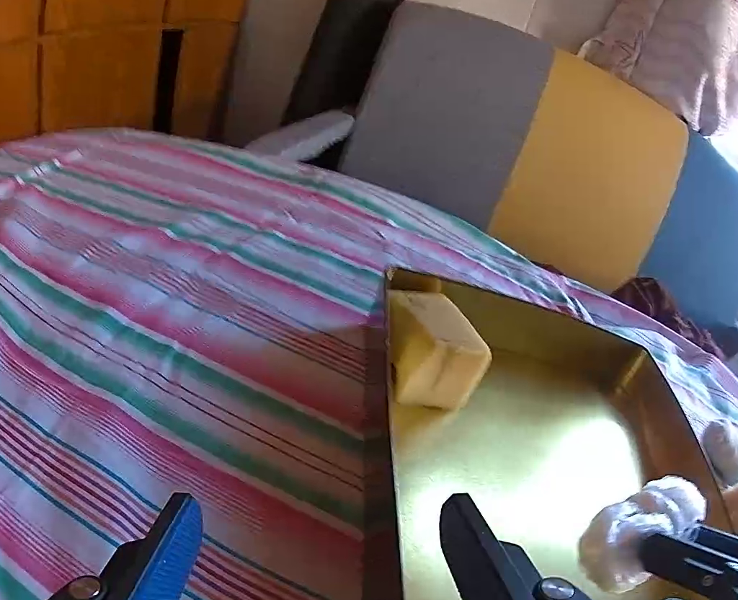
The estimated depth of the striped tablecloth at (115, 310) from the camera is 287 mm.
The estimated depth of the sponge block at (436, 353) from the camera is 264 mm.
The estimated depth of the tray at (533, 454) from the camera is 288 mm.
